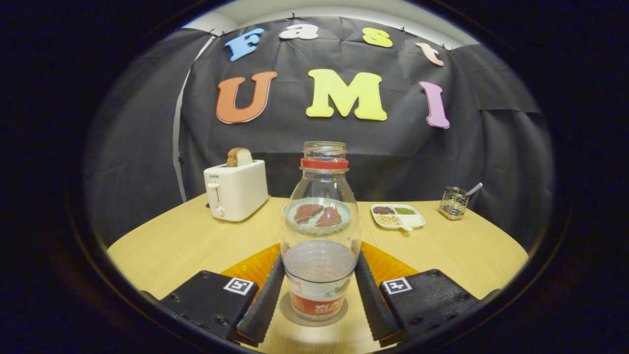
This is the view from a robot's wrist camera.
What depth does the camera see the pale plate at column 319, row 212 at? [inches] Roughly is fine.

It's 4 in away.

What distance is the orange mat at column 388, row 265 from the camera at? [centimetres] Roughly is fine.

Its depth is about 9 cm.

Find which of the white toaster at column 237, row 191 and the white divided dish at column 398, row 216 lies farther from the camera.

The white divided dish.

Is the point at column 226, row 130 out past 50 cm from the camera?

yes

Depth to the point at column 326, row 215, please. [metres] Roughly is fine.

Looks like 0.09 m.

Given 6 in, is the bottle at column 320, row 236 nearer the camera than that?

yes

